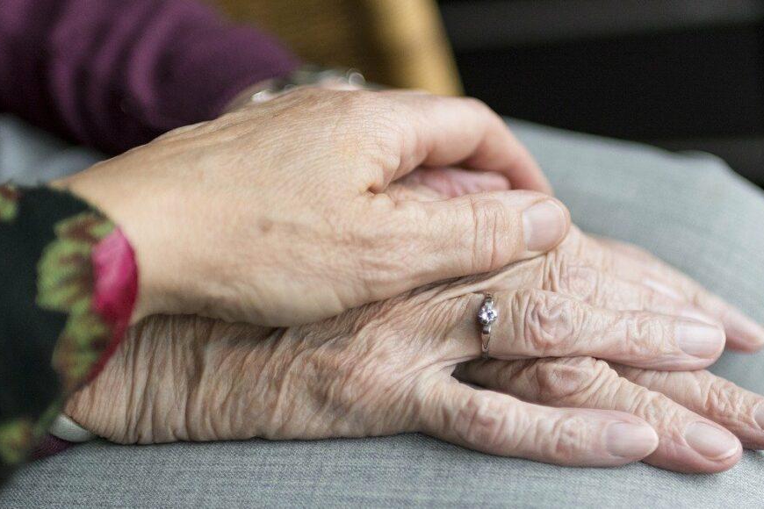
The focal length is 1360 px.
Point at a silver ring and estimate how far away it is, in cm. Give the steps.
Location: (486, 321)
Opposite edges: (484, 358), (490, 294)
Apparent size = √((490 − 484)² + (358 − 294)²) = 64 px
Actual size ≈ 1.9 cm
Depth = focal length × actual size ÷ apparent size = 1360 × 1.9 ÷ 64 = 40.4 cm
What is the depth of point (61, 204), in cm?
34.7
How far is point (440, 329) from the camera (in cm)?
40.2
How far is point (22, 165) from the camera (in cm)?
49.6
